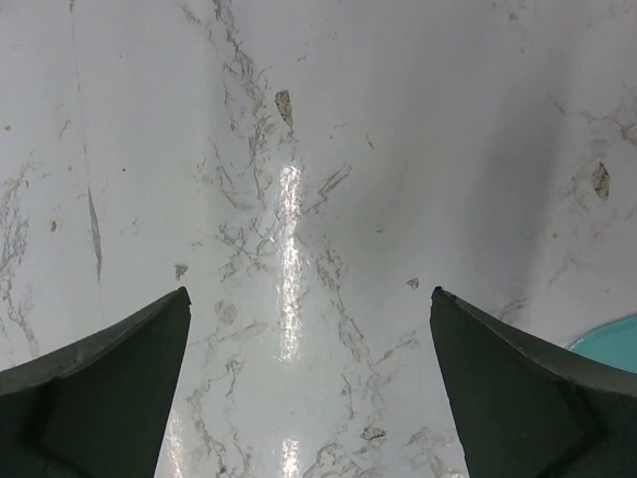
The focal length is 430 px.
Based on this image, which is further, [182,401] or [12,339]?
[12,339]

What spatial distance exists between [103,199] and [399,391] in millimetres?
181

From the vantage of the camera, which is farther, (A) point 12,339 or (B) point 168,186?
(A) point 12,339

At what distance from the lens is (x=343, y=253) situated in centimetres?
19.4

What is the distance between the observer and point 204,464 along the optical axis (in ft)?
0.814

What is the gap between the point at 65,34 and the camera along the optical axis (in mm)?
210

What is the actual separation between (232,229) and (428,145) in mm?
98

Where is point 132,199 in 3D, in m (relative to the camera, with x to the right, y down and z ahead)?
(-0.097, -0.021, 0.220)

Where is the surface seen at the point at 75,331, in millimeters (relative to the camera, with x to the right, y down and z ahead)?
(-146, 56, 253)

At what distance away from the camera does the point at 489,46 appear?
159 mm

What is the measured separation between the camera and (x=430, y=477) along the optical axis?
207 mm

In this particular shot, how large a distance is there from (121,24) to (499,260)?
0.202 metres

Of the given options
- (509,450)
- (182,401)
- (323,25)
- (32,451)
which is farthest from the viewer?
(182,401)

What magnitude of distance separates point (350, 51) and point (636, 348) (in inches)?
6.46

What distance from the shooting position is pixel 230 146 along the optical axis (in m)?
0.198

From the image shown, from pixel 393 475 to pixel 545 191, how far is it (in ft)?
0.506

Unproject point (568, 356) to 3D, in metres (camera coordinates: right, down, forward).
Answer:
(0.053, 0.025, 0.089)

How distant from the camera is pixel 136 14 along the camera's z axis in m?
0.196

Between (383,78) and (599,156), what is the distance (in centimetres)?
8.6

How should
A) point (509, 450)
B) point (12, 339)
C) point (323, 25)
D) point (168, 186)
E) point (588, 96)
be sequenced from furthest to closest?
point (12, 339), point (168, 186), point (323, 25), point (588, 96), point (509, 450)

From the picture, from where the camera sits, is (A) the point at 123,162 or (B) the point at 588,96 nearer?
(B) the point at 588,96

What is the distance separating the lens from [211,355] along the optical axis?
0.749 ft

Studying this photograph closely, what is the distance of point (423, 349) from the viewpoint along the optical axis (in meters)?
0.193
